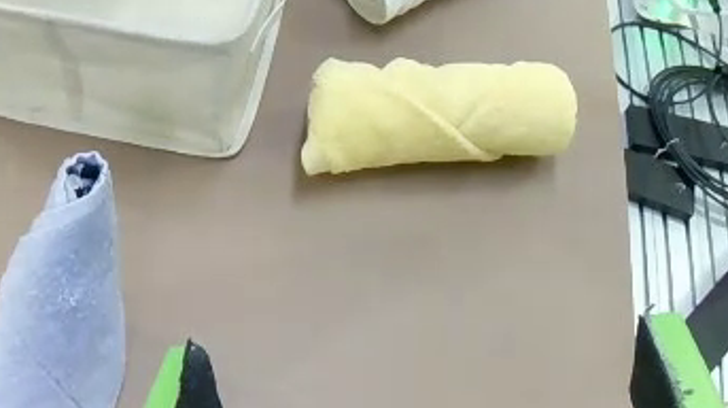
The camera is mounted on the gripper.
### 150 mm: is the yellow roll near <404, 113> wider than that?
nope

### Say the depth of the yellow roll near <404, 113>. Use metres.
0.574 m

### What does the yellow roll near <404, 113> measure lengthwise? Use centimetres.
21.6 cm

